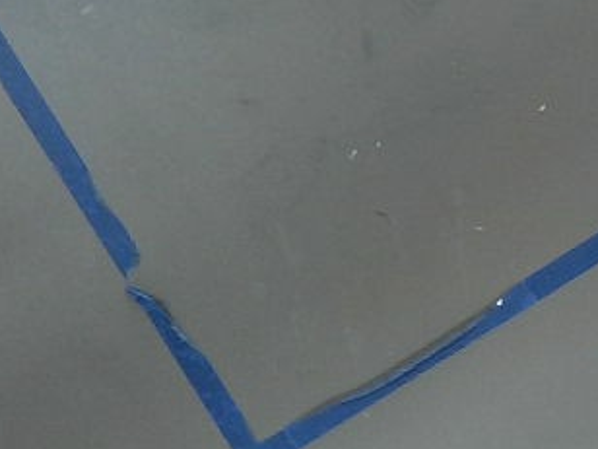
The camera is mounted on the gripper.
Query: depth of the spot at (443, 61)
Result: 32.1 centimetres.
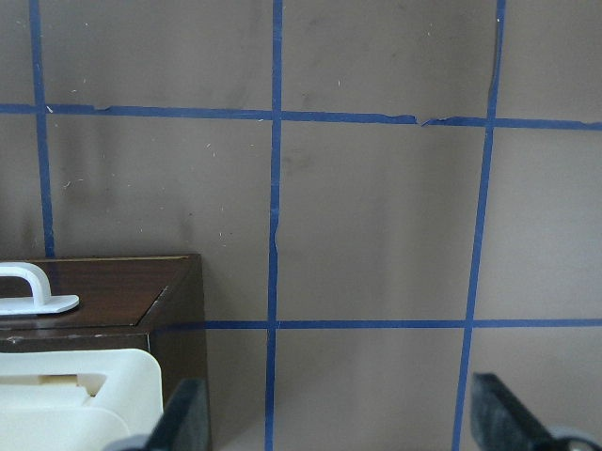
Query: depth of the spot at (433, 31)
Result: 46.1 centimetres.
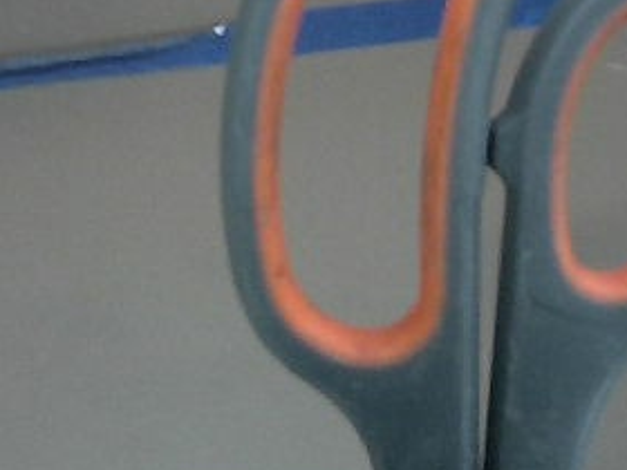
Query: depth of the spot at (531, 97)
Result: 13.5 centimetres.
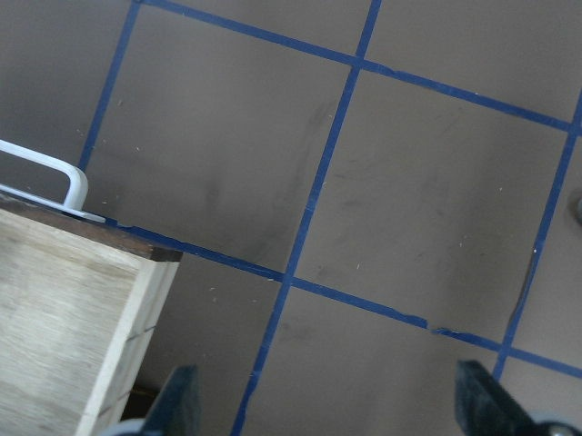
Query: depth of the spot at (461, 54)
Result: 43.6 centimetres.
